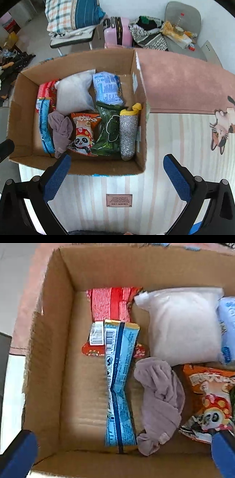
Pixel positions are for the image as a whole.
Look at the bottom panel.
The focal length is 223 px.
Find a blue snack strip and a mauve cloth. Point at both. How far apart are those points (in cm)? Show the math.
Blue snack strip: pixel (120, 378), depth ≈ 27.1 cm
Mauve cloth: pixel (160, 400), depth ≈ 25.9 cm
Offset in the image plane ≈ 5.4 cm
Depth offset = 27.1 − 25.9 = 1.2 cm
Total distance = √(offset in the image plane² + depth offset²) = √(5.4² + 1.2²) = 5.5 cm
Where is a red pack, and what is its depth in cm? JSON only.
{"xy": [109, 300], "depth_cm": 28.9}
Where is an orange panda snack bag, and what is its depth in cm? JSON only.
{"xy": [209, 402], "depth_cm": 25.4}
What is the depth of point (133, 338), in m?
0.274
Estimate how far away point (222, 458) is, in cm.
9.8
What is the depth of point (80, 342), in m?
0.315
